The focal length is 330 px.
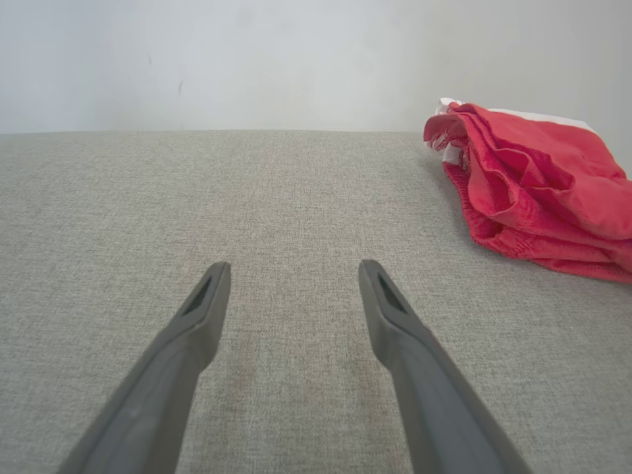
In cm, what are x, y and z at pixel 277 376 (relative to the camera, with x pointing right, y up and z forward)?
(-1.6, -5.8, 13.4)

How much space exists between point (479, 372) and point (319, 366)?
2.73 inches

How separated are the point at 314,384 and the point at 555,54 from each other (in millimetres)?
532

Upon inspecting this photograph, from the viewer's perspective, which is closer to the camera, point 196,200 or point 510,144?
point 510,144

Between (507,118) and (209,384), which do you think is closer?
(209,384)

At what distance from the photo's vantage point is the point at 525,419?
12.9 cm

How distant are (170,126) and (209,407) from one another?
460 millimetres

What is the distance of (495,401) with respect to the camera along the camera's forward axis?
133mm

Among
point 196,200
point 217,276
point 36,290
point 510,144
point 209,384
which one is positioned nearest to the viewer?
point 217,276

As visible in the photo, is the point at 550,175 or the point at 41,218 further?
the point at 41,218

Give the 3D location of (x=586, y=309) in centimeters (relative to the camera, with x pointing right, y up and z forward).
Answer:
(14.1, -3.8, 16.9)

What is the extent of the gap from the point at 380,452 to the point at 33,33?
1.921 feet

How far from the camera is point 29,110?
1.484 feet

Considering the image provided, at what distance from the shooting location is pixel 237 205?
21.5 centimetres

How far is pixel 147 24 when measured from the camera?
38.9 cm

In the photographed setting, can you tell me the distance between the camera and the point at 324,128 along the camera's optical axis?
1.593ft

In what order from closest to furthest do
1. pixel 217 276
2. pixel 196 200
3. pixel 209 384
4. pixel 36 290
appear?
pixel 217 276 → pixel 209 384 → pixel 36 290 → pixel 196 200

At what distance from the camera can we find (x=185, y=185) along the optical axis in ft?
0.761

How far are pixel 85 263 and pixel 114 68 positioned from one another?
1.243 feet

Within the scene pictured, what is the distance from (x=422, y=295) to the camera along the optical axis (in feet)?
0.550

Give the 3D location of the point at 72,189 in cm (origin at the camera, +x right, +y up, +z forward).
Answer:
(-17.4, 3.4, 22.2)

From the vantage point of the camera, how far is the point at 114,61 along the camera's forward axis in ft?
1.363
